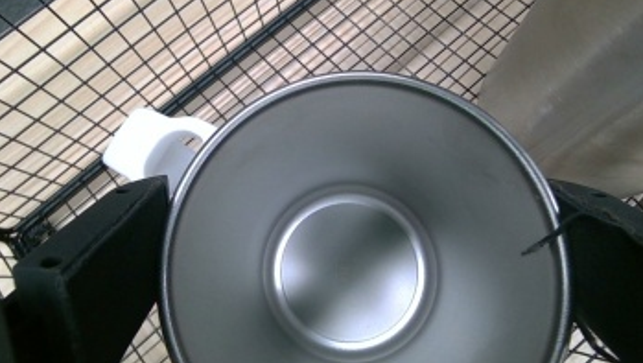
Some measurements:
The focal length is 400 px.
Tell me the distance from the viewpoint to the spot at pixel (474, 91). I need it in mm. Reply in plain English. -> The camera is separated from the spot at pixel (474, 91) by 213 millimetres.
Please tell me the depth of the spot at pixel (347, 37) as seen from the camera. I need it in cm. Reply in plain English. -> The spot at pixel (347, 37) is at a depth of 22.7 centimetres.
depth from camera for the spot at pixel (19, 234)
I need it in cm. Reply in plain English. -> Seen from the camera, the spot at pixel (19, 234) lies at a depth of 20.3 centimetres.
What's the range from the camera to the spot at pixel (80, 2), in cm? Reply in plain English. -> The z-distance from the camera to the spot at pixel (80, 2) is 24.9 centimetres.
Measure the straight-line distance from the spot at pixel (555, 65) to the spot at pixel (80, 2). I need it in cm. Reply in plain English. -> The direct distance between the spot at pixel (555, 65) and the spot at pixel (80, 2) works out to 27.0 centimetres.
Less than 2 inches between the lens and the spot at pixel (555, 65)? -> nope
